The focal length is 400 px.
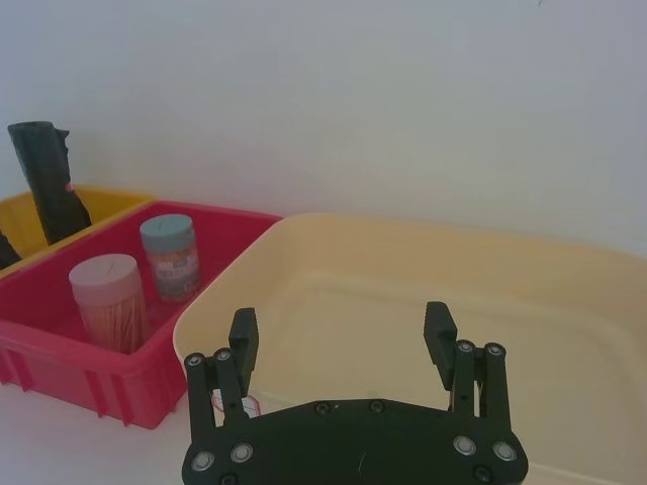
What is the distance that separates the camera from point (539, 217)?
0.387 meters

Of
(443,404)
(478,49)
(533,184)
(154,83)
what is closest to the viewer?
(443,404)

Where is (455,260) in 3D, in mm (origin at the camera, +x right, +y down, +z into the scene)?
(128, 18, 390)

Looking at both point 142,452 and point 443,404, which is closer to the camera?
point 142,452

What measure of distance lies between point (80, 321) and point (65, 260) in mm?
61

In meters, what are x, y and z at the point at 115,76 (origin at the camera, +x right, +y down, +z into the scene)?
(-0.253, -0.200, 0.474)

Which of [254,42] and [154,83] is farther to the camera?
[154,83]

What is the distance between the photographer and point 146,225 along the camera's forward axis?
1.245ft

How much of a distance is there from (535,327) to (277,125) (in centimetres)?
33.0

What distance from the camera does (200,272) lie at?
413 mm

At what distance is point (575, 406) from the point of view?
28.9cm

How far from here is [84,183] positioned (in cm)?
57.3

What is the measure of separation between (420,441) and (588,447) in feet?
0.774

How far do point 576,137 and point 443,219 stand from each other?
139 mm

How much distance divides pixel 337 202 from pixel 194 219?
168mm

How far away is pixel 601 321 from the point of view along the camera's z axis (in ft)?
1.174

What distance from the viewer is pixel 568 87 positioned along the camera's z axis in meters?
0.328

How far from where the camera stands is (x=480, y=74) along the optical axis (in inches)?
13.69

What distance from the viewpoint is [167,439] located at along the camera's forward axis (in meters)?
0.268

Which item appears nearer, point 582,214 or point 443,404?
point 443,404

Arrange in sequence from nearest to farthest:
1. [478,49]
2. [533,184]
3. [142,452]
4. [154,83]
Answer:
1. [142,452]
2. [478,49]
3. [533,184]
4. [154,83]

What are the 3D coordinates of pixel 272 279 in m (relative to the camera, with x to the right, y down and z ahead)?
(-0.052, 0.037, 0.394)

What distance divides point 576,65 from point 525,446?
0.295 meters
